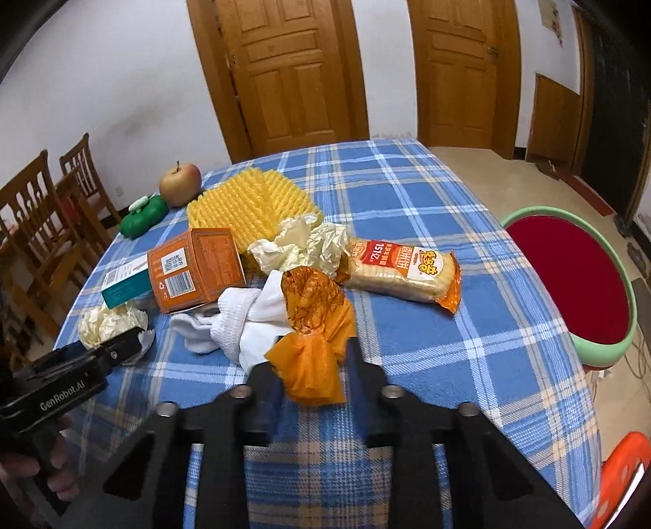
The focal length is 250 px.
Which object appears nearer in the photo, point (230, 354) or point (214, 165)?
point (230, 354)

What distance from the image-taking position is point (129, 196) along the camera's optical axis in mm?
1644

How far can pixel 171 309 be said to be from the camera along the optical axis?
136mm

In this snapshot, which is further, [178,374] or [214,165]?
[214,165]

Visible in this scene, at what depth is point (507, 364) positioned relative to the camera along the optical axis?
119mm

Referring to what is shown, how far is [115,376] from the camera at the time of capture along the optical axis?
149mm

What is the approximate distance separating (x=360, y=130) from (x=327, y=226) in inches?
65.81

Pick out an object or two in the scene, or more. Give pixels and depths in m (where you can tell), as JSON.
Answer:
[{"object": "orange carton", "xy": [195, 269], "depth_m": 0.127}, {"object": "crumpled orange plastic bag", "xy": [313, 309], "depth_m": 0.120}, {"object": "paper ball", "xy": [106, 322], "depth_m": 0.140}, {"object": "red stool", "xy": [569, 281]}, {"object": "yellow foam net", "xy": [248, 204]}, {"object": "white cloth", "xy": [240, 326], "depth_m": 0.130}]

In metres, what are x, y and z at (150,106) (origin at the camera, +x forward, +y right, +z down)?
(1.143, -1.192, -1.204)

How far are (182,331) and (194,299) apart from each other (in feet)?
0.093

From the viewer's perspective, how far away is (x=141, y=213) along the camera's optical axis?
0.307 m

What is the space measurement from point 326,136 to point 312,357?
6.370ft

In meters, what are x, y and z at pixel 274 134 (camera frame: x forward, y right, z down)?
(1.703, -0.352, -1.121)

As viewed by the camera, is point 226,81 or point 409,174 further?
point 226,81

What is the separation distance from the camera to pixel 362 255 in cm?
17.3

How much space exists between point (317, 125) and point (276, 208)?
5.916 feet

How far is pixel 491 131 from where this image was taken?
5.140ft

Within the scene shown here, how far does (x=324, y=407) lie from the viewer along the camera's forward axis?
12.6 cm
